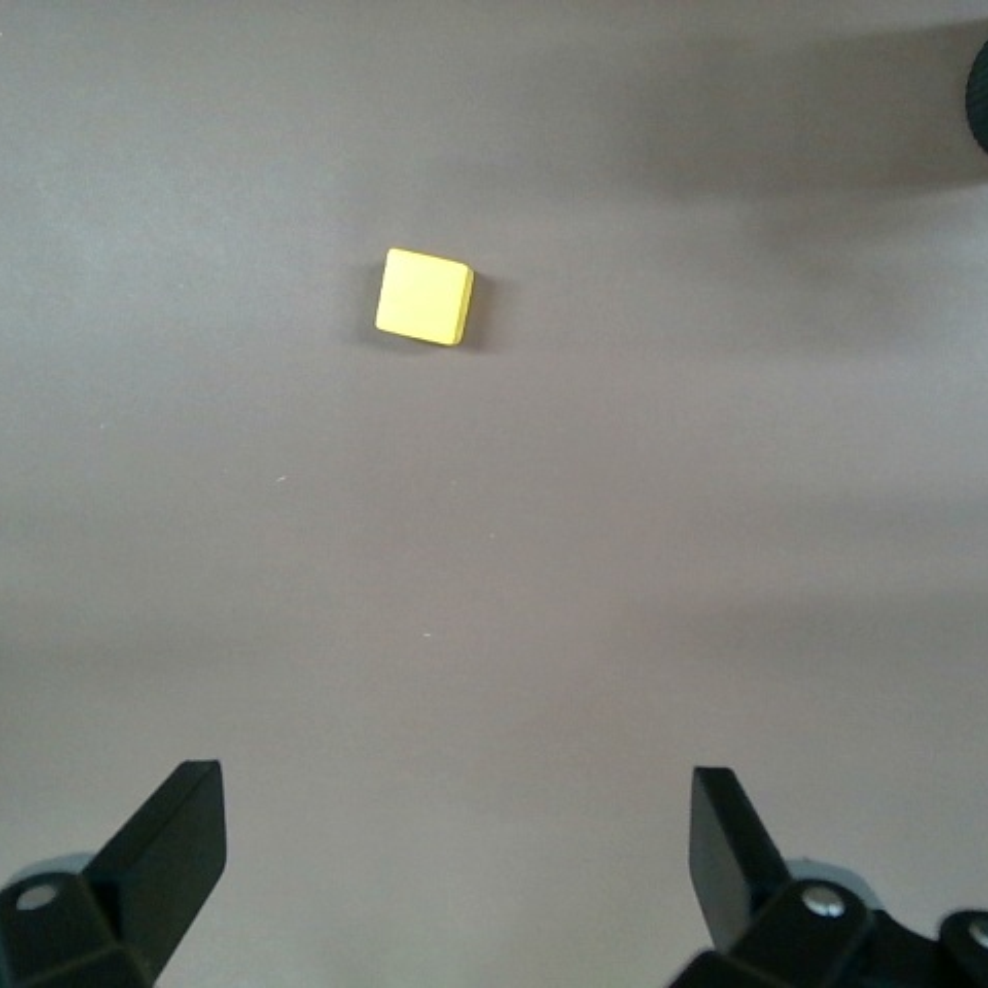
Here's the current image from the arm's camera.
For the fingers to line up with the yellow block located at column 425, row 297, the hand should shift 4.3 centimeters left.
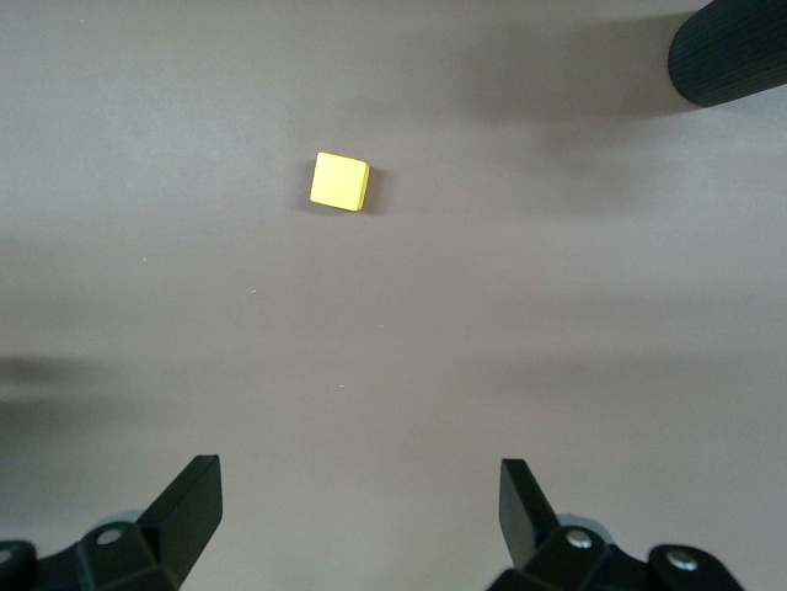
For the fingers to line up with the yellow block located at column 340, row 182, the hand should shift 4.3 centimeters left.
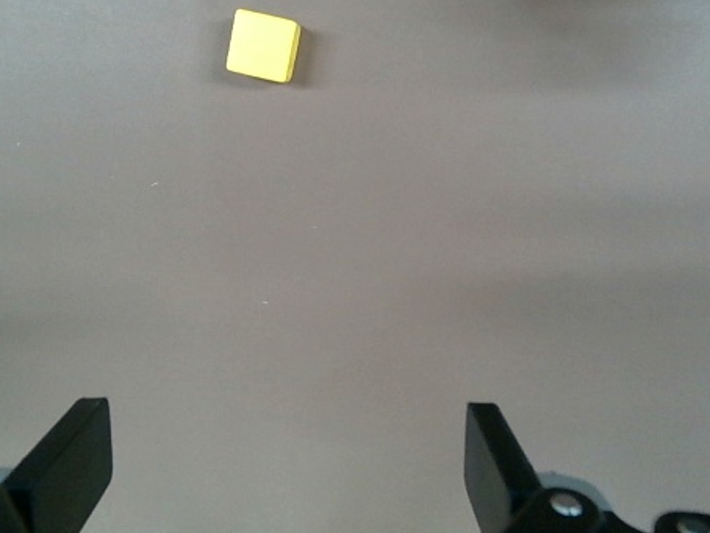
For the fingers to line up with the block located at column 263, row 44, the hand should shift 4.3 centimeters left.
